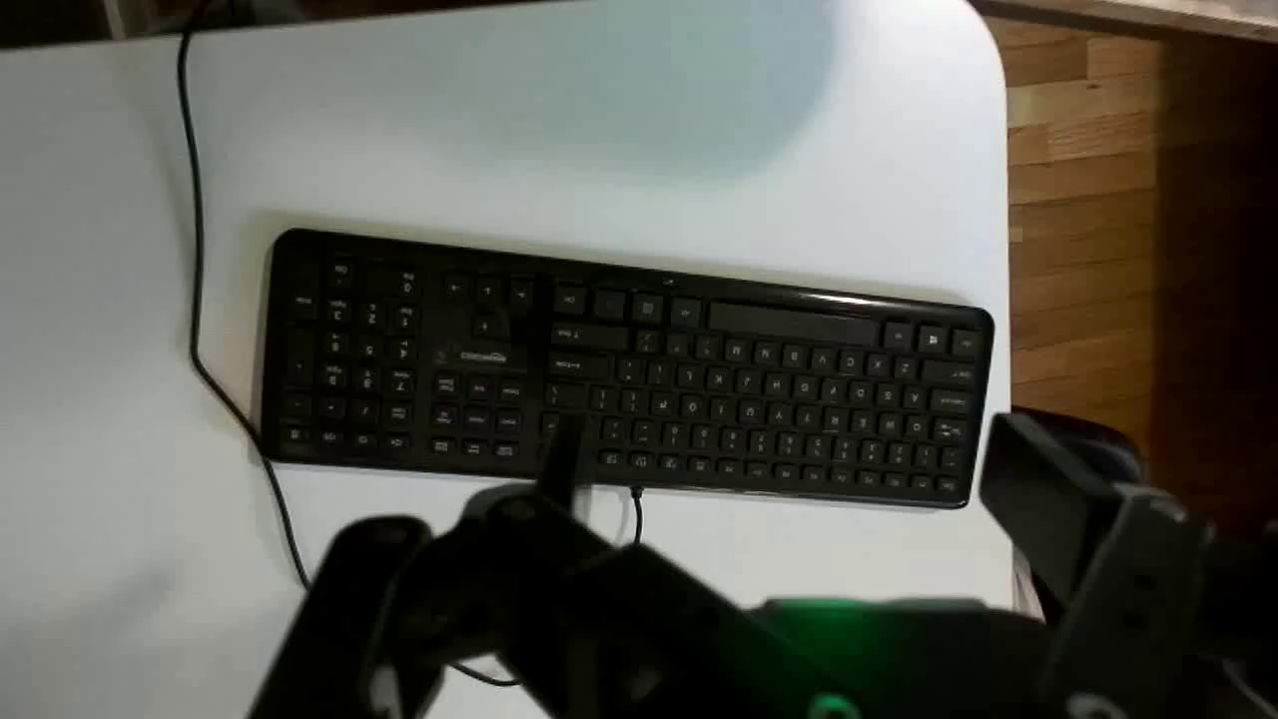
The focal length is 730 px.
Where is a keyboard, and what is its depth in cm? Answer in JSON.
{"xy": [765, 387], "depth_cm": 46.7}
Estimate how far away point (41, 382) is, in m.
0.430
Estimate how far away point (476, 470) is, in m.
0.450
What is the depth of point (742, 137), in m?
0.452
